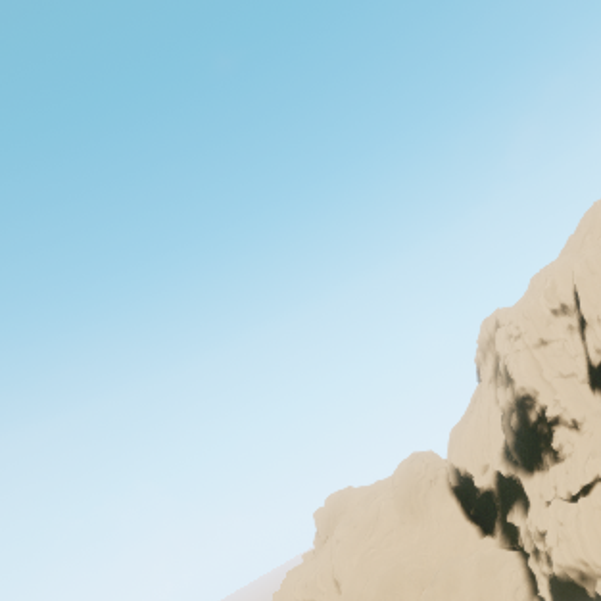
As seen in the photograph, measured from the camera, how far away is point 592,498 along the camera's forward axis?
56279mm

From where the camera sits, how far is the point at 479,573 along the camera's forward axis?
73.3 meters

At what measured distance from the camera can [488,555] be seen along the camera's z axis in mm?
74139

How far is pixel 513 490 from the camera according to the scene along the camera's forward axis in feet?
242

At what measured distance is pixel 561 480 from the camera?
2376 inches

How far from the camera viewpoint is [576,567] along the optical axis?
56.4 metres

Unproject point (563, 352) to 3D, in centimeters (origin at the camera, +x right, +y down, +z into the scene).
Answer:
(2817, 554, 6168)

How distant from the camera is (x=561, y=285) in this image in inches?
2433

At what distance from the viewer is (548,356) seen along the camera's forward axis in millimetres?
61636

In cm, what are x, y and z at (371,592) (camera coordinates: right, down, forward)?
(987, 3785, 7957)

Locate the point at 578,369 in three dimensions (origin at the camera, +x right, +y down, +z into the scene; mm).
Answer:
(29610, 7332, 61111)

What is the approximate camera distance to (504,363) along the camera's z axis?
6770 cm

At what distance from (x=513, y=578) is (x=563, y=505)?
586 inches
